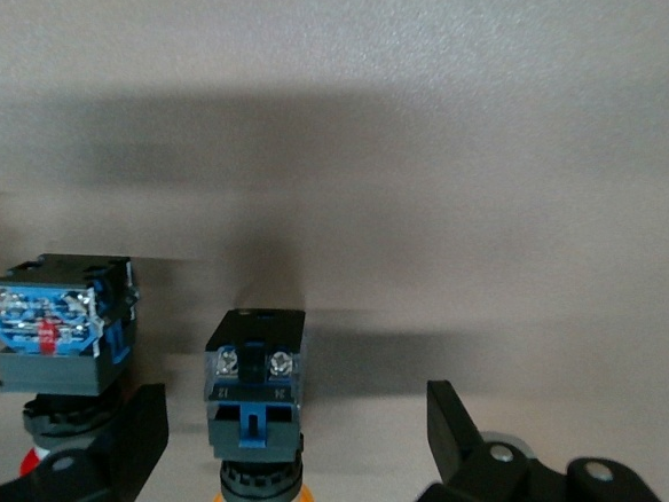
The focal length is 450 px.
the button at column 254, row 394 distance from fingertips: 0.03 m
